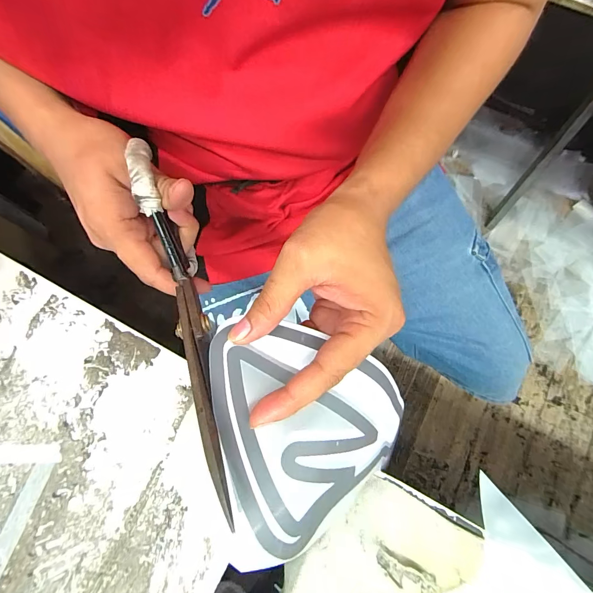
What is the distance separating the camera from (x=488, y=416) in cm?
98.6

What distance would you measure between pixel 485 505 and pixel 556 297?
3.655 feet

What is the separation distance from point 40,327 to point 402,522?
314 millimetres

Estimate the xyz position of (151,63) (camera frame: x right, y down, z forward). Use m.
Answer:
(-0.096, -0.154, 0.221)

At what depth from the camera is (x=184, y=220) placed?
0.26m

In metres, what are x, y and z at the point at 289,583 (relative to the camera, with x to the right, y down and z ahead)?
(-0.005, 0.198, 0.231)

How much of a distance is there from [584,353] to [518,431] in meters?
0.33

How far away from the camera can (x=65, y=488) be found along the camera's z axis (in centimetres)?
24.2

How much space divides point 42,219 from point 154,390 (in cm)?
119.2

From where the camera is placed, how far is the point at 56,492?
0.24 meters

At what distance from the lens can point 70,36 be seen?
0.19 metres

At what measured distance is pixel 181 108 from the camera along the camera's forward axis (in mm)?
249

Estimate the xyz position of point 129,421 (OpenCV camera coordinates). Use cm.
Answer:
(-12.6, 9.4, 25.2)

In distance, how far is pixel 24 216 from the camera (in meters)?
1.04

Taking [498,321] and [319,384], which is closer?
[319,384]

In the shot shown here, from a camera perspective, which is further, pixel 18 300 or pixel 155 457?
pixel 18 300

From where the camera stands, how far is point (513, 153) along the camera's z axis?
1189mm

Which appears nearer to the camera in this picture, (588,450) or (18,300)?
(18,300)

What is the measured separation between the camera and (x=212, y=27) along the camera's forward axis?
8.51 inches

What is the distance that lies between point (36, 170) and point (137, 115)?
1.02 m

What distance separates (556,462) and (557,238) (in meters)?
0.71

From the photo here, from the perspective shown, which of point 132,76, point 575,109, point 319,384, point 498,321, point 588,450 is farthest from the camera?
point 588,450

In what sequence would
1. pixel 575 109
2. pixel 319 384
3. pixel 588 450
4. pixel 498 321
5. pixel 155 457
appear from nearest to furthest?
pixel 319 384 < pixel 155 457 < pixel 498 321 < pixel 575 109 < pixel 588 450
